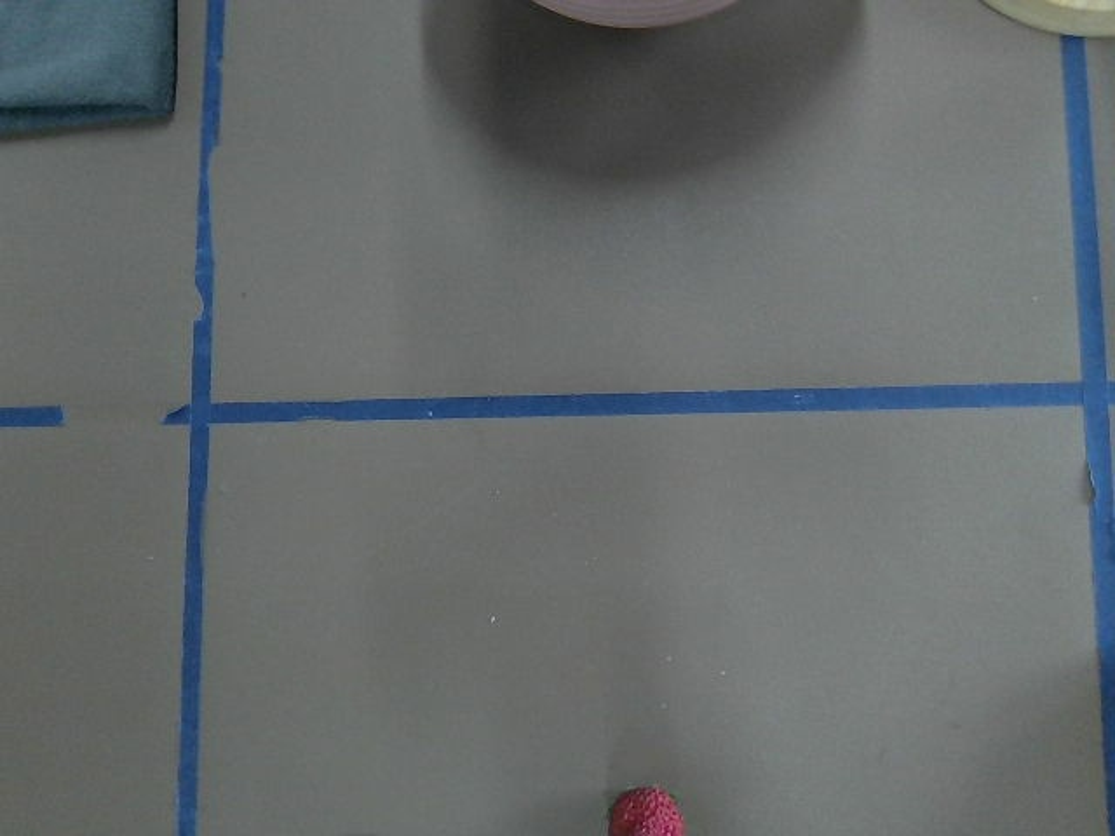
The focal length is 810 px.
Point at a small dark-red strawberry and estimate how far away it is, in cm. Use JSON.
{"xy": [643, 812], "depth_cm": 32.4}
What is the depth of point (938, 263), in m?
0.351
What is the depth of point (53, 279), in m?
0.398
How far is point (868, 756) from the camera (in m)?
0.338
